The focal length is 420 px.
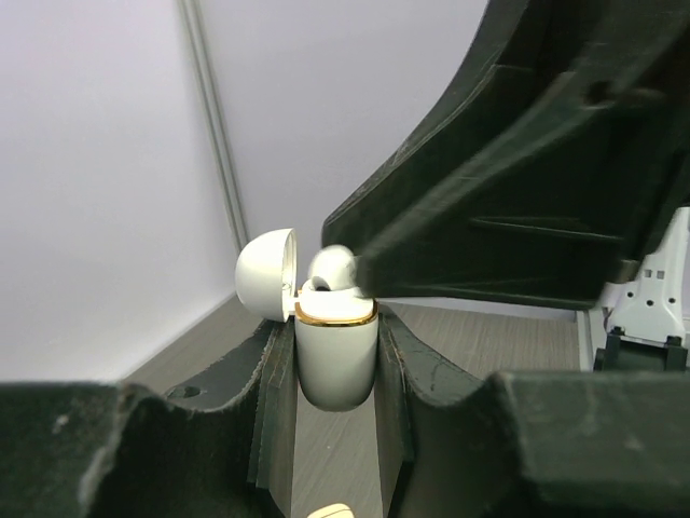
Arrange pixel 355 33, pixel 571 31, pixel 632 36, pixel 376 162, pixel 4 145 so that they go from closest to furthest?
pixel 632 36 < pixel 571 31 < pixel 4 145 < pixel 355 33 < pixel 376 162

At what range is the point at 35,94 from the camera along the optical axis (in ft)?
1.998

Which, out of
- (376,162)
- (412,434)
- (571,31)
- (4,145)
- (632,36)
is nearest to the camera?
(412,434)

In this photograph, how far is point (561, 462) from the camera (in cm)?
3.0

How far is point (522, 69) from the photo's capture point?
14.0 cm

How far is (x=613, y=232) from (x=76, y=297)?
77.0 cm

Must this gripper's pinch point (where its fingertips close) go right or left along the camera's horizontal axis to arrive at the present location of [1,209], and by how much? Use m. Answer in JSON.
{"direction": "left", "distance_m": 0.478}

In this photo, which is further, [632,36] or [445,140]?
[445,140]

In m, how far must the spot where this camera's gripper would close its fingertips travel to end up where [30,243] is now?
0.664

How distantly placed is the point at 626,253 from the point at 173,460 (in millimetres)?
139

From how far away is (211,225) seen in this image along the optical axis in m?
0.951

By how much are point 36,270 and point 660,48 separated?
2.494 ft

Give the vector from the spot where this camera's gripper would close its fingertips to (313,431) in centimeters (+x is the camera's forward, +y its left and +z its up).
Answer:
(41.8, 4.1, -21.0)

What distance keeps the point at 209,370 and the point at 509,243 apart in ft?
0.297

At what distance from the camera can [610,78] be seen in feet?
0.352

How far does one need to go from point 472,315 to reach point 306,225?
40.0 cm

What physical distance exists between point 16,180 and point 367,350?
0.697 m

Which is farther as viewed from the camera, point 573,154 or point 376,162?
point 376,162

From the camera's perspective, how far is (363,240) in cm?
14.4

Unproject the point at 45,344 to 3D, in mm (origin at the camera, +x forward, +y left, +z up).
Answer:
(649, 466, -129)

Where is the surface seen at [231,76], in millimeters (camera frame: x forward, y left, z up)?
(869, 237, 382)

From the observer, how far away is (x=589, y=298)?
13.3 cm

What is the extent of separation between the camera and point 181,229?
2.864 ft

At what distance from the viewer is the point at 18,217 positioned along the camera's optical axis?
0.604m

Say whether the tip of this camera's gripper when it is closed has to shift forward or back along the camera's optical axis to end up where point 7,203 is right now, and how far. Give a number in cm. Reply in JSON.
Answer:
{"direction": "forward", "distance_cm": 44.1}

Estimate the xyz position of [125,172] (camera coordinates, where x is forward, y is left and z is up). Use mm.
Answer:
(750, 393, 159)
